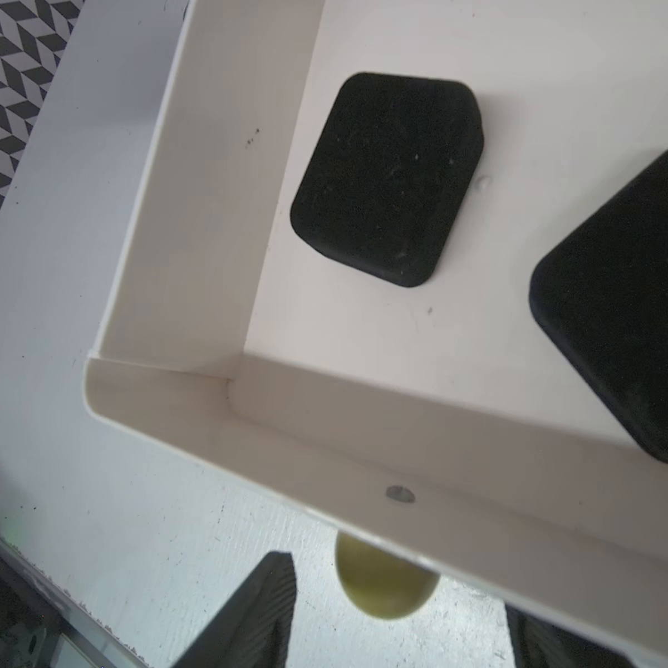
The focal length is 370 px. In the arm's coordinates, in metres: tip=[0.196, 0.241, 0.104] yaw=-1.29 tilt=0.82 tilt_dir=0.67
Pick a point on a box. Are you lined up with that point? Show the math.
Box: at (374, 388)
Where the gripper would land if it went straight down: (458, 516)
Error right in the image ≈ -0.015 m
Error up in the image ≈ 0.047 m
Image right, in the arm's axes = (cos(yaw), sin(yaw)) = (cos(-1.29), sin(-1.29)) = (0.277, -0.961)
Image up, in the arm's axes = (-sin(yaw), cos(yaw)) = (0.961, 0.277)
Move = error right × image right + error up × image up = -0.015 × (0.277, -0.961) + 0.047 × (0.961, 0.277) = (0.041, 0.027) m
New position = tip + move = (0.196, 0.241) + (0.041, 0.027) = (0.237, 0.268) m
Length of the move = √(0.041² + 0.027²) = 0.049 m
Lined up (within 0.02 m)? 0.049 ≥ 0.02, so no
